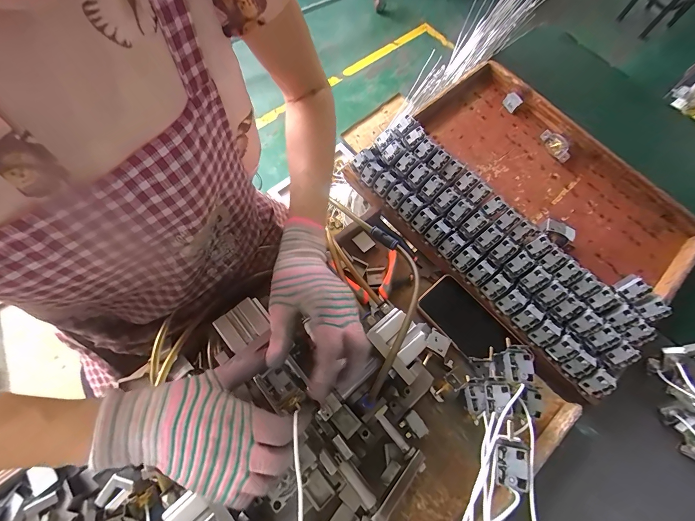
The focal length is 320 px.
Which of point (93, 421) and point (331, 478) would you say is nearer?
point (93, 421)

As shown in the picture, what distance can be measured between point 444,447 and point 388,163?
415 mm

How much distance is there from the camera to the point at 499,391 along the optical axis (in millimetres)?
321

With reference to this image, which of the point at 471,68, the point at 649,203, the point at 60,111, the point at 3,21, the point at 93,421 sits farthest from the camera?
the point at 471,68

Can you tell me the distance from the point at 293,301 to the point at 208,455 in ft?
0.45

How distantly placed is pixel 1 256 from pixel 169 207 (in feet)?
0.33

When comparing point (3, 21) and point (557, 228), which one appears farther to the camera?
point (557, 228)

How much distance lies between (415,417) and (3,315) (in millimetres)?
1481

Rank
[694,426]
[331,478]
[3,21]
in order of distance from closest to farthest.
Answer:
1. [3,21]
2. [331,478]
3. [694,426]

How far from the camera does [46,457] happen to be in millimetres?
239

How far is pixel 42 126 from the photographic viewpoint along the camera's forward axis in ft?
0.58

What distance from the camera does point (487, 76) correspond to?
64.7 cm

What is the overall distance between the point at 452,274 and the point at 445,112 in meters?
0.36

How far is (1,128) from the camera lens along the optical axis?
0.16 metres

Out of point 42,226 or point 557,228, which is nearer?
point 42,226

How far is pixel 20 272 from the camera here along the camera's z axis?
8.40 inches

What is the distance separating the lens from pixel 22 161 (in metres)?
0.18

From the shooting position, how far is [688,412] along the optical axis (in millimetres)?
436

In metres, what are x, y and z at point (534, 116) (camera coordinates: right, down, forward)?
(0.388, -0.300, 0.658)

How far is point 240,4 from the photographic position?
0.23 meters

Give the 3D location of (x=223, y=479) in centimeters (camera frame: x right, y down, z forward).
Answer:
(-9.6, 17.0, 24.5)

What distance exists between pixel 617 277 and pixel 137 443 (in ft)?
2.24

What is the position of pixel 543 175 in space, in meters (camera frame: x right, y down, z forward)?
(0.369, -0.161, 0.598)
